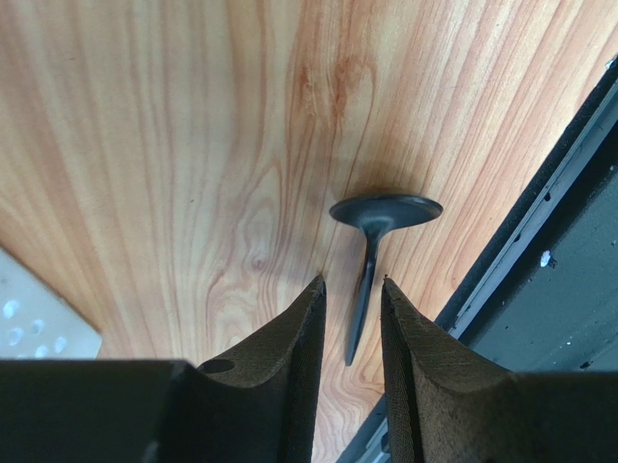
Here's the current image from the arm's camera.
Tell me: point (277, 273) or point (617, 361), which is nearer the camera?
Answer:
point (277, 273)
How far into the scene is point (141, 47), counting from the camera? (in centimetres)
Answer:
8.8
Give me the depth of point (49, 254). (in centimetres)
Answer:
14.0
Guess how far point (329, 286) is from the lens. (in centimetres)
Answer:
15.3
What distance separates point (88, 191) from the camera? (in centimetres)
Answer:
11.9
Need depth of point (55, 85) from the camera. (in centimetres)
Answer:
9.6
